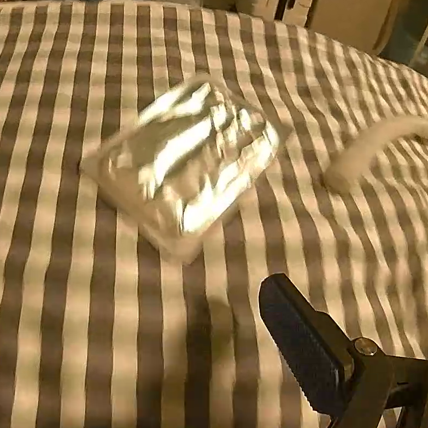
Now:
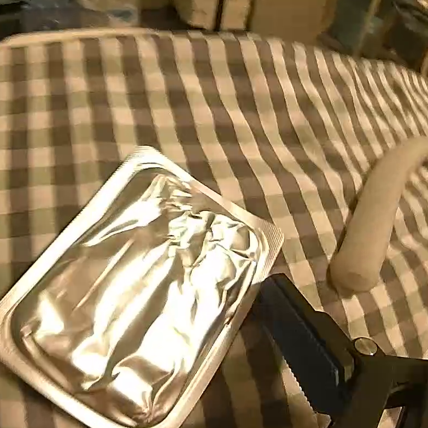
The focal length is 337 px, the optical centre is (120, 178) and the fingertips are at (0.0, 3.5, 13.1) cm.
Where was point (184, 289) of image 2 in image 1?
[215, 148]
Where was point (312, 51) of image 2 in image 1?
[332, 41]
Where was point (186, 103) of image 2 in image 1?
[231, 56]
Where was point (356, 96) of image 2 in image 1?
[364, 78]
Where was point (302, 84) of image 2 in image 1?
[319, 60]
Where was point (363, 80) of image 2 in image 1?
[374, 69]
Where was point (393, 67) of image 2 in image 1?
[405, 69]
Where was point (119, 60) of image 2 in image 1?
[190, 22]
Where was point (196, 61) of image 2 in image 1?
[242, 31]
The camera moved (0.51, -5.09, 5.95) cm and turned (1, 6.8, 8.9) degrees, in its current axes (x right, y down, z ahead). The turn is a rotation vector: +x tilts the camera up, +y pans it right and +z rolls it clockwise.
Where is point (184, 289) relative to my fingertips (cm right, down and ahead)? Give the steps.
Same point in image 1: (215, 148)
Lens distortion: small
Corrected for the turn = (215, 148) rotated by (-1, -6.8, -8.9) degrees = (168, 144)
Parallax in y = 144 − 289 = -145 px
Pixels from centre = 144 − 178 = -34 px
Depth = (focal length × move down − pixels from centre × move ahead) / parallax = (337 × (-5.09) − (-34) × 5.95) / (-145) = (-1715.33 − (-202.3)) / (-145) = -1513.03 / (-145) = 10.4 cm
Right of the camera ≈ 2.1 cm
Down from the camera ≈ 3.7 cm
From the fingertips = (right, down, depth) − fingertips = (2.1, 3.7, 10.4) − (0.0, 3.5, 13.1) = (2.1, 0.2, -2.7) cm
Between the fingers? maybe
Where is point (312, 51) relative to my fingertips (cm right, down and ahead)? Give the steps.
Same point in image 1: (332, 41)
Lens distortion: too large to triangulate
Depth by eye ≈ 17.9 cm
Right of the camera ≈ 12.3 cm
Down from the camera ≈ -8.2 cm
From the fingertips = (right, down, depth) − fingertips = (12.3, -8.2, 17.9) − (0.0, 3.5, 13.1) = (12.3, -11.7, 4.8) cm
Between the fingers? no
